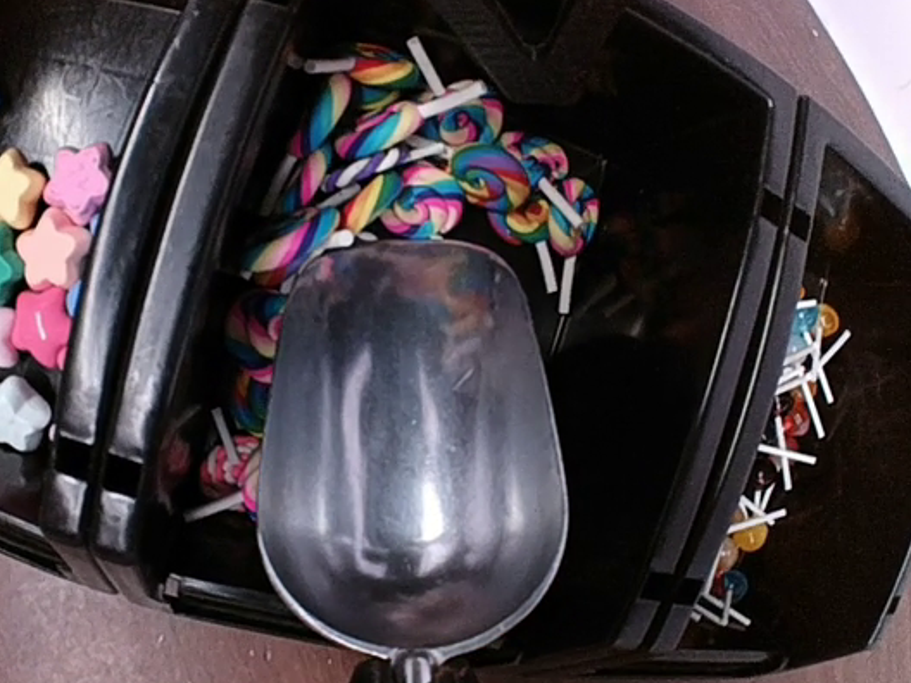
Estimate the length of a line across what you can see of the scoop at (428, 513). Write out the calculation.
Physical size ≈ 5.7 cm
Opposite edges: (259, 513), (566, 513)
Apparent size = 566 − 259 = 307 px
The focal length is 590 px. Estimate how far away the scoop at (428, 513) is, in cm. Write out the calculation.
Distance from the camera = focal length × physical size ÷ apparent size = 590 × 5.7 ÷ 307 = 11.0 cm
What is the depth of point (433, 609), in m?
0.095
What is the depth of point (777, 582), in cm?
19.3
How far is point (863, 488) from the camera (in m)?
0.170
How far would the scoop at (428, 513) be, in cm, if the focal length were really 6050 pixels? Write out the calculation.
Distance from the camera = focal length × physical size ÷ apparent size = 6050 × 5.7 ÷ 307 = 112.3 cm
